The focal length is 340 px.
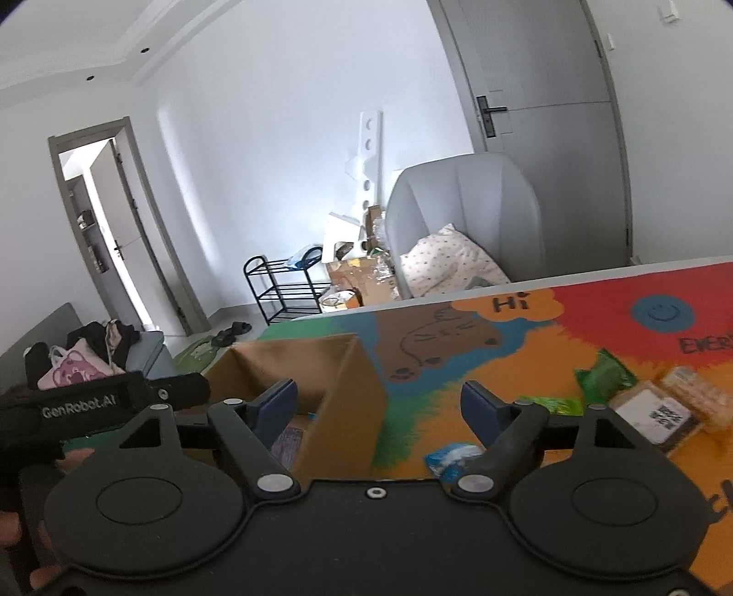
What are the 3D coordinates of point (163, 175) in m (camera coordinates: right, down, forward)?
(-1.791, -1.061, 2.332)

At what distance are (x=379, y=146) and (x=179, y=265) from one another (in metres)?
1.941

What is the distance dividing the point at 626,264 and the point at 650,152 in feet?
2.575

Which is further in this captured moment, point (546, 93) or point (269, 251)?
point (269, 251)

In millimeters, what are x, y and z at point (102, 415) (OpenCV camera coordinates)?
(-124, 51, 111)

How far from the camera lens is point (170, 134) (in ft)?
7.134

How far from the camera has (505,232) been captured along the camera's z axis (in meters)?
0.956

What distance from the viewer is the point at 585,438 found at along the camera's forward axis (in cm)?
6.6

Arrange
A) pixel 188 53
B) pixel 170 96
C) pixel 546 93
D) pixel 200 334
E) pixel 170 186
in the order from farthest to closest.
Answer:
pixel 200 334 → pixel 170 186 → pixel 170 96 → pixel 188 53 → pixel 546 93

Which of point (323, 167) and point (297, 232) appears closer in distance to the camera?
point (323, 167)

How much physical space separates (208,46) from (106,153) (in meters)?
1.336

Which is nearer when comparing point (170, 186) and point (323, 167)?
point (323, 167)

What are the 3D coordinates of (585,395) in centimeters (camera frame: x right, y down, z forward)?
(18.4, 8.2, 25.3)

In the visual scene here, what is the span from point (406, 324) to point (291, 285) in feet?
6.914

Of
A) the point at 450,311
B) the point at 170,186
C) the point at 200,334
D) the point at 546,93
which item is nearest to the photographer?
the point at 450,311

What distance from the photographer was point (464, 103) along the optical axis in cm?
156.8

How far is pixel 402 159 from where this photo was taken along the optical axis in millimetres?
1833

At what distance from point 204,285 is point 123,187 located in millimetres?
1185

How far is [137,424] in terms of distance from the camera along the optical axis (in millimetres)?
71

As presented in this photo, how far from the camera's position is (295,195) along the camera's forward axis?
2.144 metres

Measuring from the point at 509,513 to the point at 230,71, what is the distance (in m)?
2.616

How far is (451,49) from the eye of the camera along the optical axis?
142.8 centimetres

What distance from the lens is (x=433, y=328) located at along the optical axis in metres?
0.468
